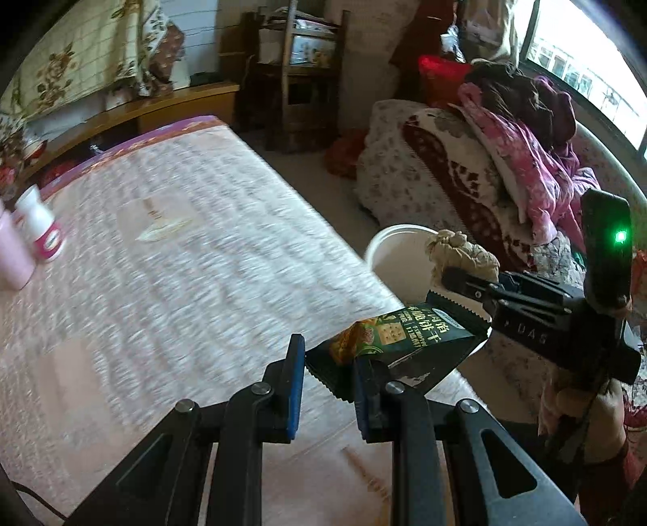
Estimate the distance between the camera and point (197, 264). A rough figure will do. Reply in plain English.

The distance between the lens and point (197, 264) is 23 cm.

Need depth of point (228, 106) from the camera. A rough figure will do. Reply in plain English.

Relative to the camera, point (228, 106) sits at a depth of 102 cm.

Camera distance of point (341, 290)? A rough figure will do. Reply in plain English.

The depth of point (341, 290) is 24 cm.

Depth of point (423, 162) from the viewer? A rough figure will do. Reply in plain English.

From the lens, point (423, 162) is about 61 cm away.

Which is farther from the spot the photo was taken from, point (452, 93) or point (470, 324)? Reply in plain English.

Comparing point (470, 324) and point (452, 93), the more distant object is point (452, 93).

From point (452, 93), how far is point (423, 162)? A rough figure will do. Reply in plain English.

Between point (452, 93) and point (423, 162), the distance is 33 cm.

I'd like the distance from the camera to point (225, 106). A rough figure will do. Reply in plain English.

The photo places point (225, 106) at a depth of 101 cm.

From point (228, 106), how far is point (470, 324)? A rough figure will do. Reply in plain English.

The straight-line distance between point (228, 106) and point (470, 324) is 143 cm.

